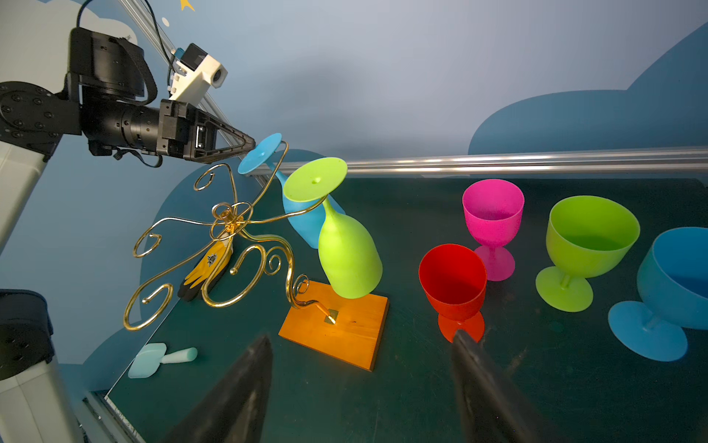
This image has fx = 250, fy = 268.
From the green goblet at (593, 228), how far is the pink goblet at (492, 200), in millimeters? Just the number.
129
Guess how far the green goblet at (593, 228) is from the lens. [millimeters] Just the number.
340
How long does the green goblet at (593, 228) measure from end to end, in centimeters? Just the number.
18.0
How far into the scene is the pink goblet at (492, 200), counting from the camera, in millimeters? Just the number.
418
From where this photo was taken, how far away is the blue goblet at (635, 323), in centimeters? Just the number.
35.4
